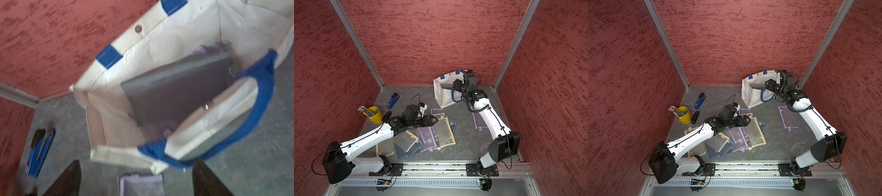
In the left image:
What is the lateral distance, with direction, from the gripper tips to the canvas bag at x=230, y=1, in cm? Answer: Right: 15 cm.
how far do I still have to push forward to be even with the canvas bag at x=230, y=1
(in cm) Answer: 22 cm.
